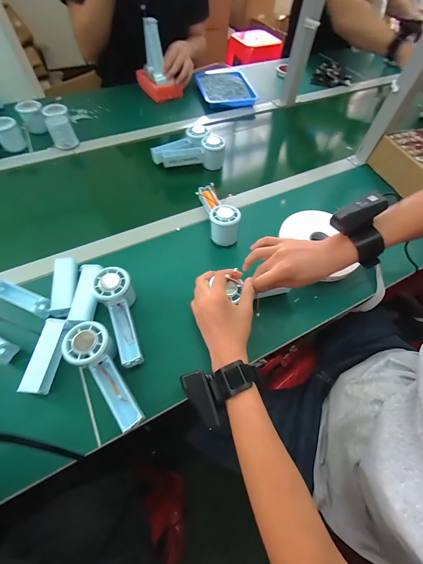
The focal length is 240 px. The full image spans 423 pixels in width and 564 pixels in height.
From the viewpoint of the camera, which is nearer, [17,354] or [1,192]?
[17,354]

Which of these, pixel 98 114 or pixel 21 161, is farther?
pixel 98 114

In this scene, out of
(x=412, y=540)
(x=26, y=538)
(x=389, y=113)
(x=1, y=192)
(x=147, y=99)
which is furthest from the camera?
(x=1, y=192)

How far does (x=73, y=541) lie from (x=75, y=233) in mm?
1040

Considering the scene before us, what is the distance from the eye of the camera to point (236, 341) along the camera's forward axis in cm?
32.0

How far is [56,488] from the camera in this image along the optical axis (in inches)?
15.06

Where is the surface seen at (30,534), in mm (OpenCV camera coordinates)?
(-249, 347, 332)

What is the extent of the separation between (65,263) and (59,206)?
0.720 m

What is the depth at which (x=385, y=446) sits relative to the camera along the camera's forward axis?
27.2cm

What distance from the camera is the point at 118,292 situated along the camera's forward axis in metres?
0.363

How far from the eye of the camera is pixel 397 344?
1.572 feet

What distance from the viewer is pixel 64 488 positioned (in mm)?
387

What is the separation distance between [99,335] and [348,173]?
680mm

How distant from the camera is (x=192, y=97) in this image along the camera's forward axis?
78.9 centimetres

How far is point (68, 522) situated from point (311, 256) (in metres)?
0.533

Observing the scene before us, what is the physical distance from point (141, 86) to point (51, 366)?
89.3 cm

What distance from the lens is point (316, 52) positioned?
105.8 cm

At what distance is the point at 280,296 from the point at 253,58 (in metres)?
2.112

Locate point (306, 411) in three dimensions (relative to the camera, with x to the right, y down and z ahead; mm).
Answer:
(172, 236, 439)

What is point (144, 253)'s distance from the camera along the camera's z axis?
46.3 centimetres

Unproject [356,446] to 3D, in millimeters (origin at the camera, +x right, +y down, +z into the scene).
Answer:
(198, 224, 329)

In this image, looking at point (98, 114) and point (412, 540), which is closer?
point (412, 540)

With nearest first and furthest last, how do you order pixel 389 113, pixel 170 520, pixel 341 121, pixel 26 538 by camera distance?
1. pixel 26 538
2. pixel 389 113
3. pixel 170 520
4. pixel 341 121
